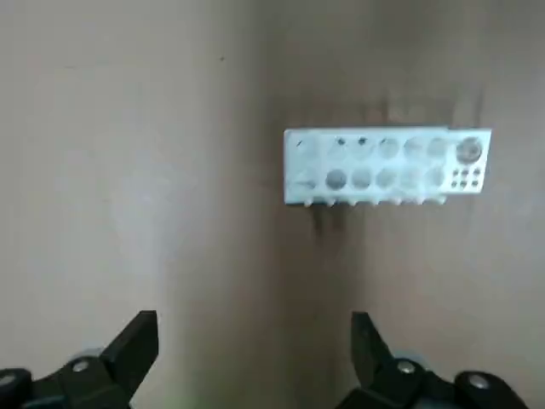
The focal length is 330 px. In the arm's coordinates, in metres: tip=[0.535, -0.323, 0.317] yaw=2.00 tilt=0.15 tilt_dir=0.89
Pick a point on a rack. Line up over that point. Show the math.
Rack: pixel (388, 167)
Going straight down, the gripper lands at: (256, 187)
Offset right in the image ≈ 0.147 m
Offset up in the image ≈ 0.038 m
Image right, in the arm's axes = (cos(yaw), sin(yaw)) = (cos(2.00), sin(2.00)) = (-0.416, 0.909)
Image up, in the arm's axes = (-sin(yaw), cos(yaw)) = (-0.909, -0.416)
Move = offset right × image right + offset up × image up = 0.147 × (-0.416, 0.909) + 0.038 × (-0.909, -0.416) = (-0.096, 0.118) m
New position = tip + move = (0.535, -0.323) + (-0.096, 0.118) = (0.439, -0.205) m
Length of the move = √((-0.096)² + 0.118²) = 0.152 m
Lined up before moving (within 0.02 m)? 0.152 ≥ 0.02, so no
